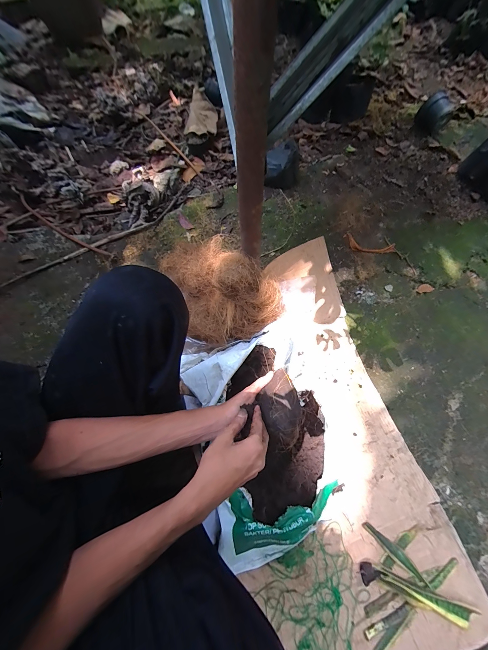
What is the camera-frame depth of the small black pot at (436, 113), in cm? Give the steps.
Opposite edges: (448, 96), (416, 129)
Physical size parallel to the image plane ≈ 19.2 cm
Size in pixels = √((448 - 416)² + (129 - 96)²) = 46 px
Focal length ≈ 250 px
Depth = focal length × physical size / size in pixels = 250 × 19.2 / 46 = 104.3 cm
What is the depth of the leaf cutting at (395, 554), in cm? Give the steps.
Opposite edges: (365, 522), (428, 585)
Physical size parallel to the image plane ≈ 19.3 cm
Size in pixels = √((428 - 365)² + (585 - 522)²) = 89 px
Depth = focal length × physical size / size in pixels = 250 × 19.3 / 89 = 54.2 cm
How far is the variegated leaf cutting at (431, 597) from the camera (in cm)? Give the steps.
Opposite edges: (379, 574), (470, 619)
Physical size parallel to the image plane ≈ 21.1 cm
Size in pixels = √((470 - 379)² + (619 - 574)²) = 102 px
Depth = focal length × physical size / size in pixels = 250 × 21.1 / 102 = 51.7 cm
